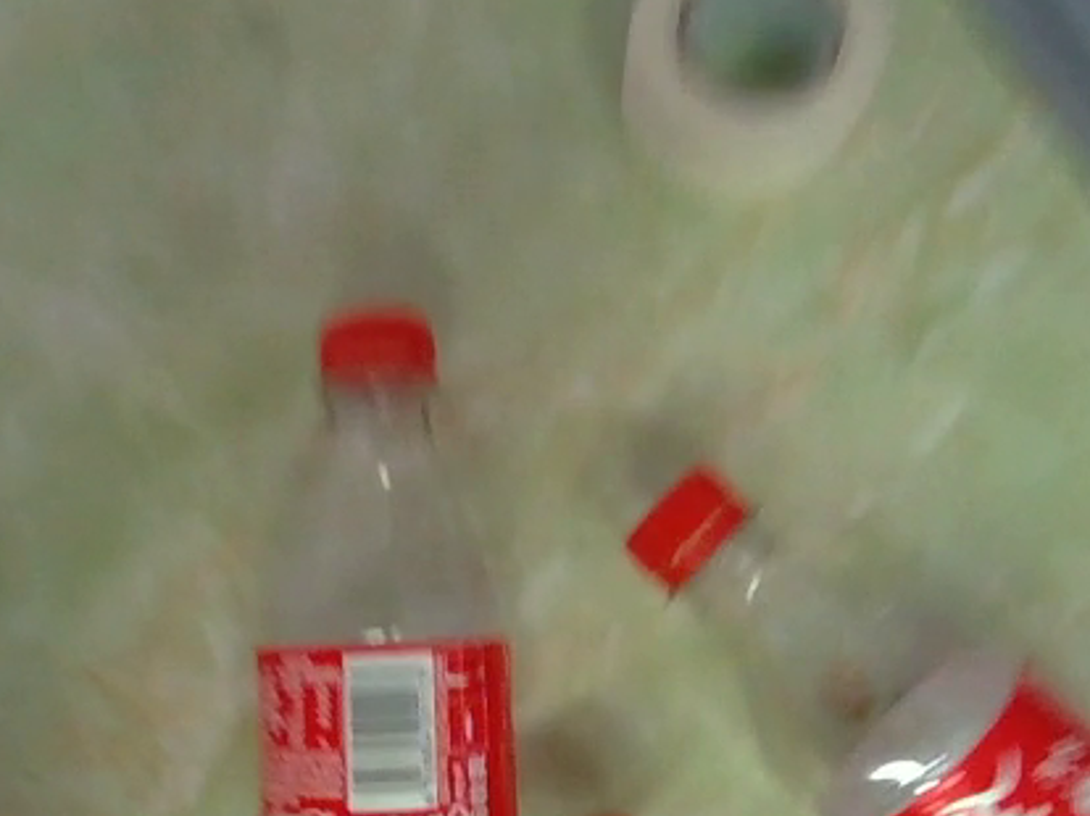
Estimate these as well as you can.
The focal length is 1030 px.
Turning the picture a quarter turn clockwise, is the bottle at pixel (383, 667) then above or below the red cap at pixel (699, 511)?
Above.
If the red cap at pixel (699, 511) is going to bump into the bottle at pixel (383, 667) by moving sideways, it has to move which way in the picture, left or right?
Left.
